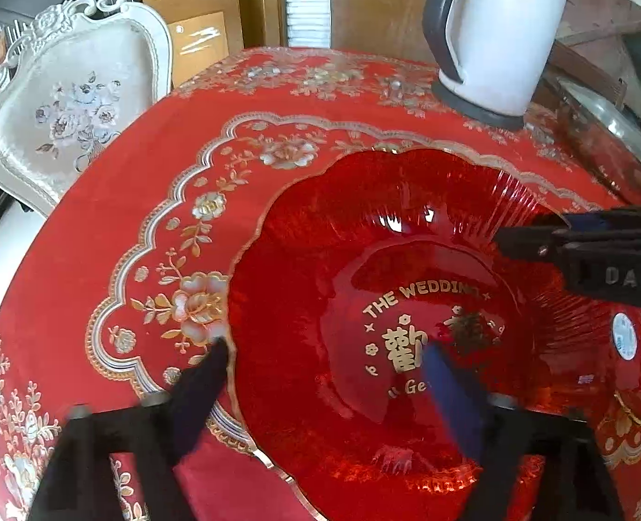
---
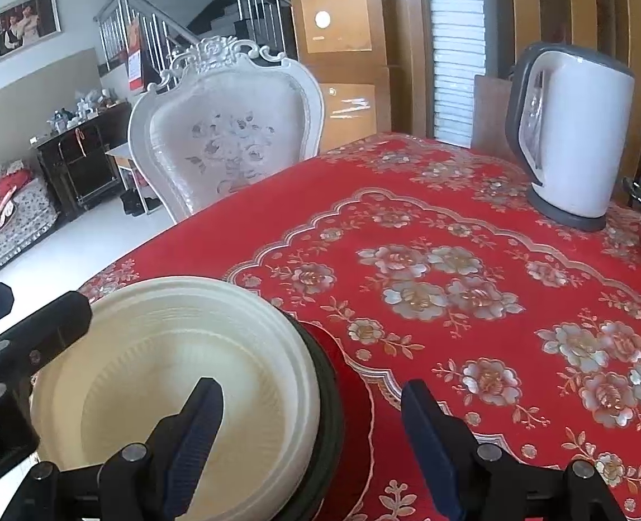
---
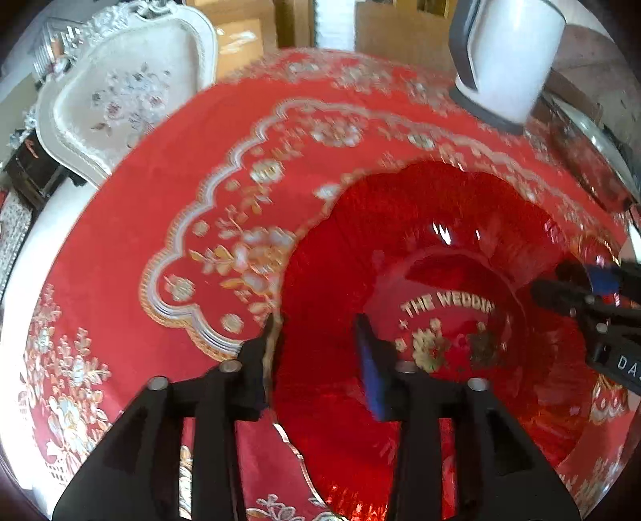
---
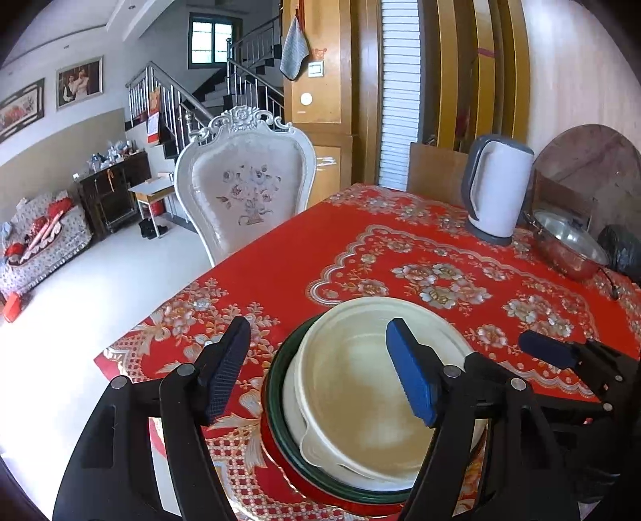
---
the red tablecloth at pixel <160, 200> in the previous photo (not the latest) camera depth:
17.7cm
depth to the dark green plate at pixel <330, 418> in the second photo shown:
14.7cm
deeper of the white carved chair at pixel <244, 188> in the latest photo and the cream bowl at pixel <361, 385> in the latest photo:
The white carved chair
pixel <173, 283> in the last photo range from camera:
148.9cm
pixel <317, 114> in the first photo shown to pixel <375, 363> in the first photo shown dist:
23.9cm
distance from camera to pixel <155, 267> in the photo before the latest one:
14.8cm
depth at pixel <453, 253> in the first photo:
16.6cm
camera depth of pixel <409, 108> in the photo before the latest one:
24.1cm
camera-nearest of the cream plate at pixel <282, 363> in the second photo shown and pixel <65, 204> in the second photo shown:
The cream plate at pixel <282, 363> in the second photo shown
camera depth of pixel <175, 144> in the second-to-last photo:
21.7cm
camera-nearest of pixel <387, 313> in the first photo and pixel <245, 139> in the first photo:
Pixel <387, 313> in the first photo
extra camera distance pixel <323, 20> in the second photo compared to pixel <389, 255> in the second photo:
62.8cm
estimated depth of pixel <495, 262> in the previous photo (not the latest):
14.0cm
